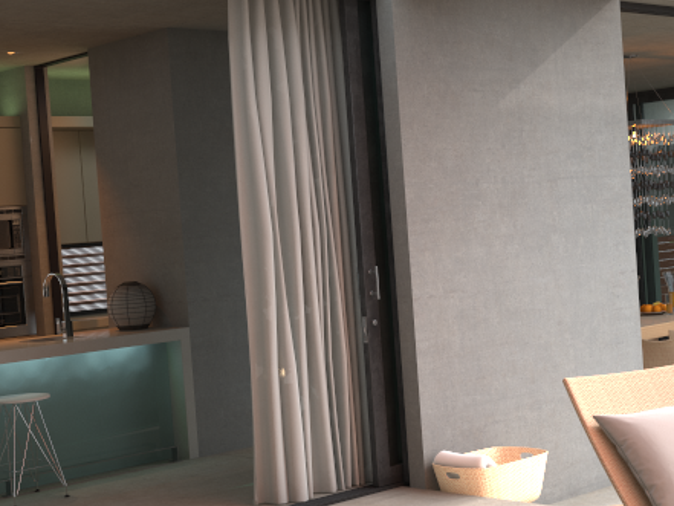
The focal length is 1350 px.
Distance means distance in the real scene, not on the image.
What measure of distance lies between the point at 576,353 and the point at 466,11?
2.31m

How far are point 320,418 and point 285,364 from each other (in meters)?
0.40

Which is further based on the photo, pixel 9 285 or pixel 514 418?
pixel 9 285

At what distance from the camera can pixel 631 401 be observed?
5.72 meters

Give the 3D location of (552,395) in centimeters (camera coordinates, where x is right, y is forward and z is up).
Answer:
(136, 850, -90)

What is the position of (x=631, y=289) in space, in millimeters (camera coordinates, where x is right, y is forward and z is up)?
(1997, 9108, -248)

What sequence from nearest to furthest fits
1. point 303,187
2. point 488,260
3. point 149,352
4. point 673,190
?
point 303,187 < point 488,260 < point 149,352 < point 673,190

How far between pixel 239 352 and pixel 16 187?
2.49 metres

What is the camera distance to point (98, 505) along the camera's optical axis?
7847 millimetres

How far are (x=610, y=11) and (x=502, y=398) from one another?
278 centimetres

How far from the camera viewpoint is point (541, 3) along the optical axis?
8556 millimetres

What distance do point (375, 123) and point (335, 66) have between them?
1.34ft

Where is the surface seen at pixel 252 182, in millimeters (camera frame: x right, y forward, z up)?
(-463, 7464, 388)

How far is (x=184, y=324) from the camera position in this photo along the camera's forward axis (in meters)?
9.32

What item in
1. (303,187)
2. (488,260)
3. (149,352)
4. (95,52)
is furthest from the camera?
(95,52)

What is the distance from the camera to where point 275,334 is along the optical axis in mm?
7479

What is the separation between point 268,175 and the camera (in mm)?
7505

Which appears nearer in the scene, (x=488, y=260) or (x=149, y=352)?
(x=488, y=260)

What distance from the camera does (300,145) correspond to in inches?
300

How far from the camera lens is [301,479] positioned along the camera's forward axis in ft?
24.6

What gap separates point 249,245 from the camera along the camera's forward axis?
295 inches

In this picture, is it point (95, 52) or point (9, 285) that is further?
point (9, 285)

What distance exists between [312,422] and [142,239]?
2.51 meters
